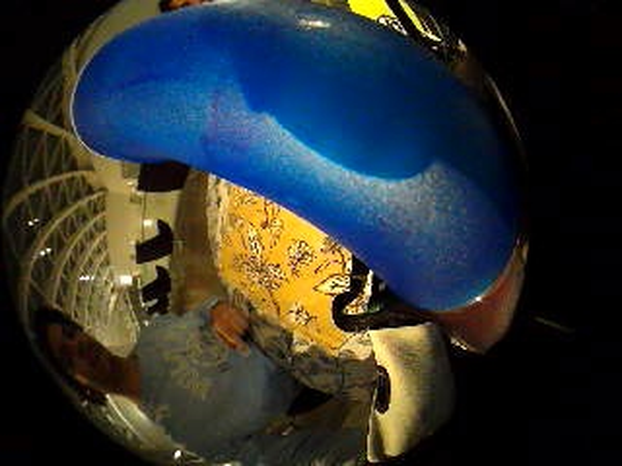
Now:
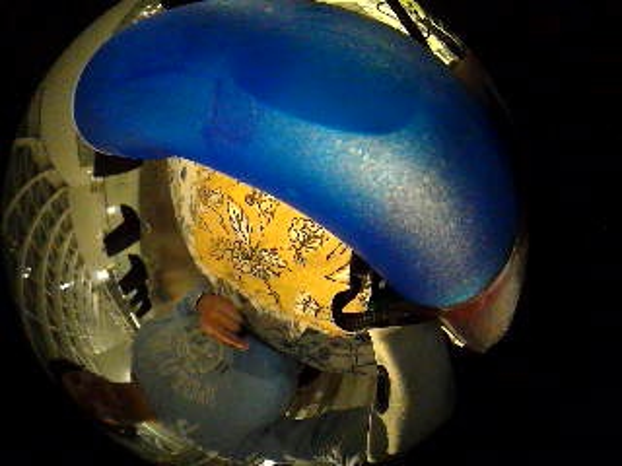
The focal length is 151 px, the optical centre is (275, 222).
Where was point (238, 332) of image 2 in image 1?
[242, 336]
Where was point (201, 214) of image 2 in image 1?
[228, 233]
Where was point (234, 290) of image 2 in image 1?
[244, 299]
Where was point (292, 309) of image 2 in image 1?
[288, 319]
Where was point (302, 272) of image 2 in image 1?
[296, 284]
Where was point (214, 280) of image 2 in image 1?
[231, 290]
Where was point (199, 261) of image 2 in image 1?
[221, 272]
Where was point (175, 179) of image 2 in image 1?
[212, 205]
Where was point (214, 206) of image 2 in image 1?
[239, 228]
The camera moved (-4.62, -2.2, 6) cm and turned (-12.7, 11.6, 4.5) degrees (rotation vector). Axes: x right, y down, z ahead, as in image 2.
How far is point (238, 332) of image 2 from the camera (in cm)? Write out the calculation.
Same point in image 1: (242, 336)
Lens distortion: too large to triangulate
Depth ~ 26.8 cm
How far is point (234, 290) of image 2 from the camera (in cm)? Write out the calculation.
Same point in image 1: (244, 299)
Lens distortion: too large to triangulate
Depth ~ 28.7 cm
